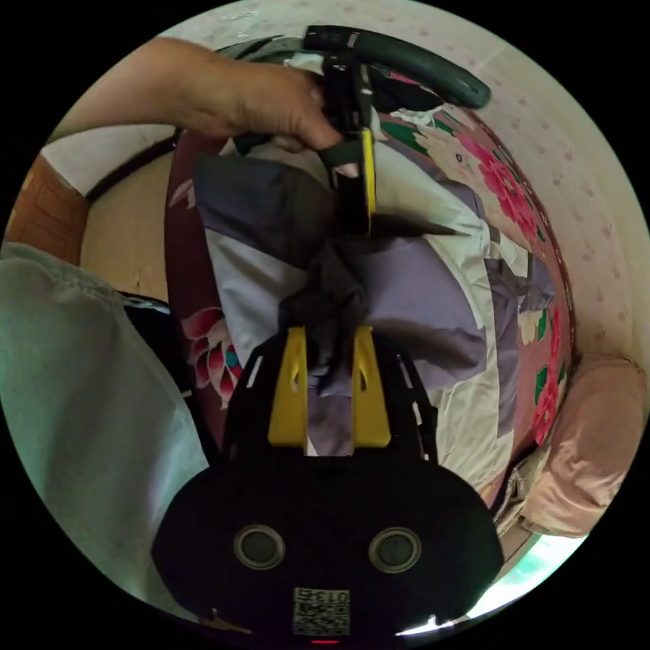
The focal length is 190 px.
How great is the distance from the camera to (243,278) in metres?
0.18

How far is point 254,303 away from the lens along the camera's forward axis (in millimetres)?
191

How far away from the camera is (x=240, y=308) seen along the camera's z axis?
19.2cm

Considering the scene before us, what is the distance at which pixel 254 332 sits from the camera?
0.19m

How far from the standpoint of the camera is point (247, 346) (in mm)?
195

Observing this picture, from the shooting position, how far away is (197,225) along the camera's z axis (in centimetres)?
21.0

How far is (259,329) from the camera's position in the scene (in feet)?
0.64

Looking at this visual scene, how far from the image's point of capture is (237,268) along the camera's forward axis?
0.611 feet
